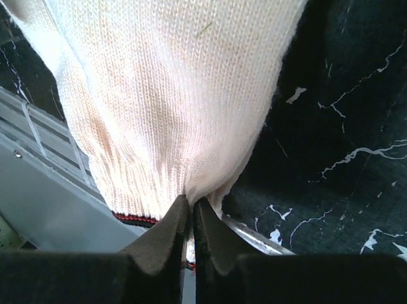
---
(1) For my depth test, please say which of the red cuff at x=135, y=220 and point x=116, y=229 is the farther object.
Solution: point x=116, y=229
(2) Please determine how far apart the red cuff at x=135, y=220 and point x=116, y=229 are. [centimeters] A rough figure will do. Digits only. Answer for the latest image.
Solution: 13
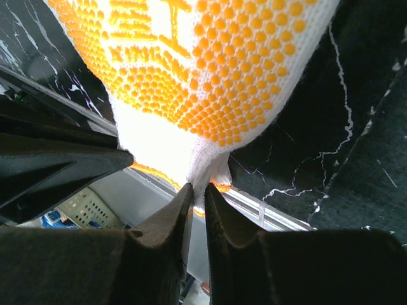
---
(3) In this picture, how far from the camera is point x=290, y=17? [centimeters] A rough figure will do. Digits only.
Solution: 6
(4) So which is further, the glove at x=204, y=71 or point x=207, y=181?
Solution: point x=207, y=181
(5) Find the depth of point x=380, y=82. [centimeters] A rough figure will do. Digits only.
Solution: 7
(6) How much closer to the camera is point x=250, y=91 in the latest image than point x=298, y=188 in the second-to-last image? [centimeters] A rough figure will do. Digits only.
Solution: 5
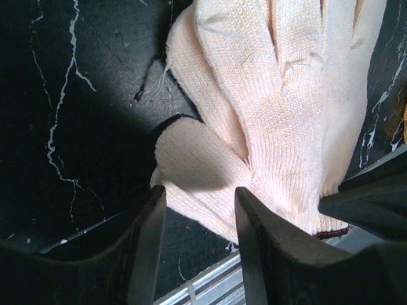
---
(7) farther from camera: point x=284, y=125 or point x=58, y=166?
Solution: point x=284, y=125
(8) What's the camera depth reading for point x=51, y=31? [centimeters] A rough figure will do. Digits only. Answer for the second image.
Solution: 17
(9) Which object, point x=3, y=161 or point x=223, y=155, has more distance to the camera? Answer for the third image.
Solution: point x=223, y=155
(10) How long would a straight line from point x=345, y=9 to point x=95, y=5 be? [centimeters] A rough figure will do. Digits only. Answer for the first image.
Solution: 7
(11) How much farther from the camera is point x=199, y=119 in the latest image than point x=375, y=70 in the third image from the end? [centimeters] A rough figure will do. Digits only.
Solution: 6
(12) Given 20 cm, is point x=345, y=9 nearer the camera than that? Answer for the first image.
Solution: yes
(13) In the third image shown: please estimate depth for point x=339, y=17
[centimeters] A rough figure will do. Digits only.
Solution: 15
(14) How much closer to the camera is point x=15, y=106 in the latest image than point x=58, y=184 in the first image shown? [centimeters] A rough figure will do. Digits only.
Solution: 19
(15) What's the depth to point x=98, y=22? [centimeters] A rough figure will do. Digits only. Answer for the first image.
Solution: 10
